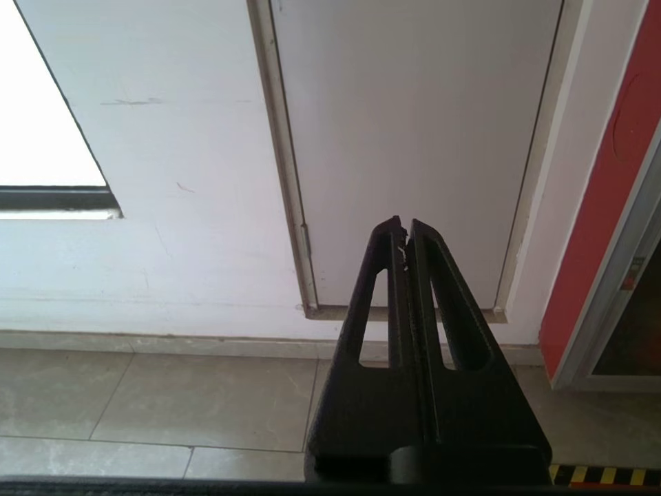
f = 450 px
From the tiled floor @ [131, 400] to the point at [549, 279] it is 1222 mm.
The tiled floor @ [131, 400] appears at a camera distance of 1354 mm.
The photo places the point at [518, 218] at a depth of 1020 mm.
The point at [278, 190] is at a depth of 1022 mm.
